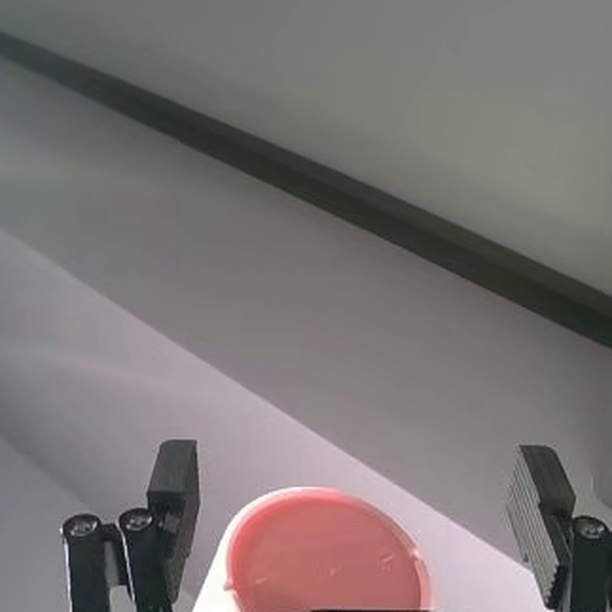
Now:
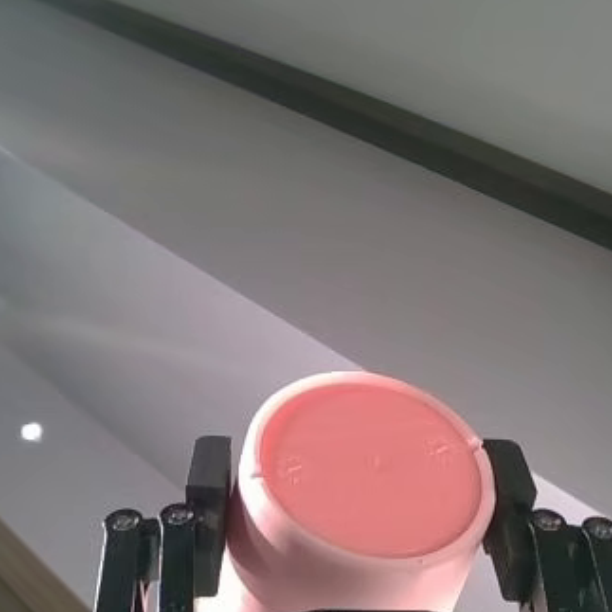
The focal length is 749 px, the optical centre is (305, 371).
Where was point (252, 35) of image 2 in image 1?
[215, 102]
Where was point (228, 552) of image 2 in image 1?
out of view
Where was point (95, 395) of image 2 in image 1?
[47, 447]
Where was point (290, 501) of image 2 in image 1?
[254, 601]
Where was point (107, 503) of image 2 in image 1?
[54, 557]
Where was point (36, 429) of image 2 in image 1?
out of view
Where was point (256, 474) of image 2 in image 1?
[224, 576]
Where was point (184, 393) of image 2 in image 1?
[138, 448]
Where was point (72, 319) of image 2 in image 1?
[27, 371]
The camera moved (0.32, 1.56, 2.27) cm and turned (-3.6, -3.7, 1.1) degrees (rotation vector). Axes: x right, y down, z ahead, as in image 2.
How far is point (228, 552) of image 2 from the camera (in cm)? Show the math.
In image 1: out of view, so can't triangulate
Estimated depth ≈ 16.8 cm
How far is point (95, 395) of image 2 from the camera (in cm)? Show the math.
In image 1: (47, 447)
Lens distortion: small
Corrected for the turn = (47, 447) rotated by (3.6, 3.7, -1.1) degrees = (102, 403)
Disparity in y = 403 − 395 = 8 px, too small to triangulate
Estimated depth ≈ 125.8 cm
